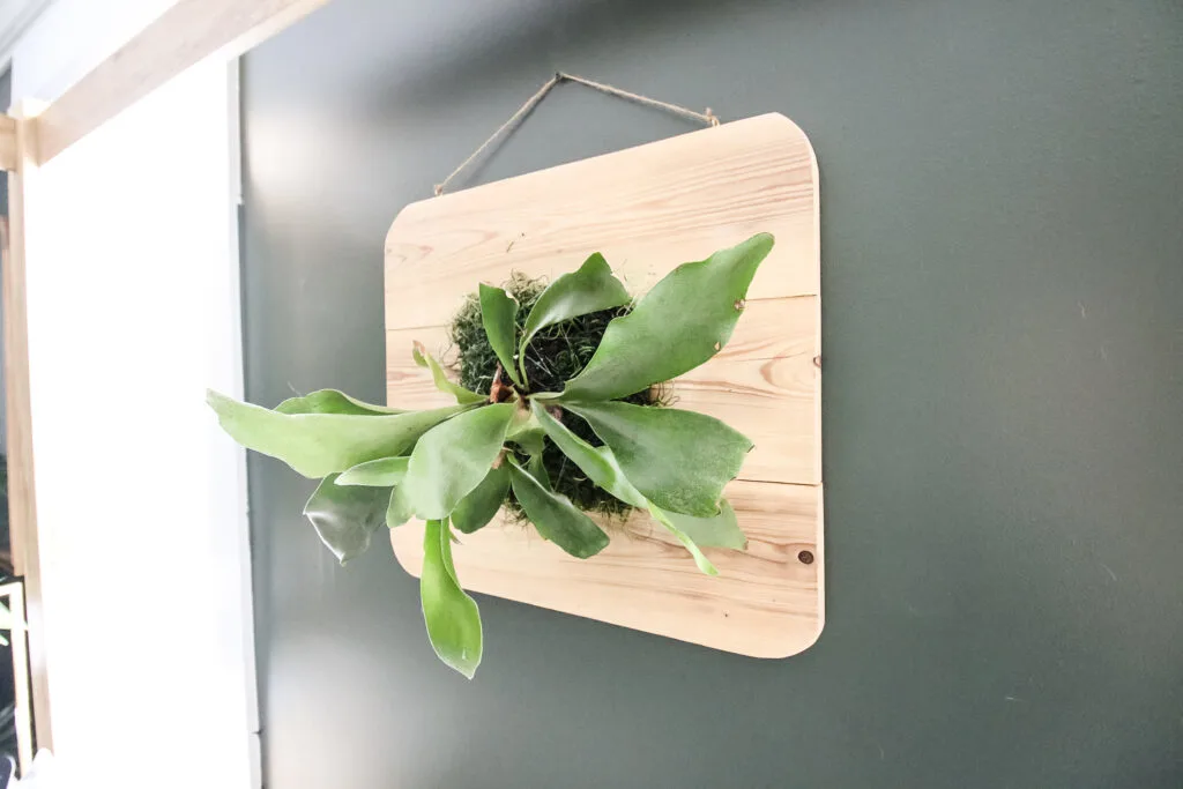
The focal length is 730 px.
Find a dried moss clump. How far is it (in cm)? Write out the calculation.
Position in the image: (544, 376)
Endpoints: (504, 285), (615, 514)
Apparent size = √((615 - 504)² + (514 - 285)²) = 254 px
True size ≈ 20.2 cm
Distance = focal length × true size / apparent size = 730 × 20.2 / 254 = 58.1 cm
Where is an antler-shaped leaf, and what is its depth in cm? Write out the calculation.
Position in the image: (325, 433)
Endpoints: (223, 429), (471, 407)
Apparent size = √((471 - 223)² + (429 - 407)²) = 249 px
True size ≈ 15.5 cm
Distance = focal length × true size / apparent size = 730 × 15.5 / 249 = 45.4 cm
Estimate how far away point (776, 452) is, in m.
0.591
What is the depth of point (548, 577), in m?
0.707
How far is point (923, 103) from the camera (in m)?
0.563
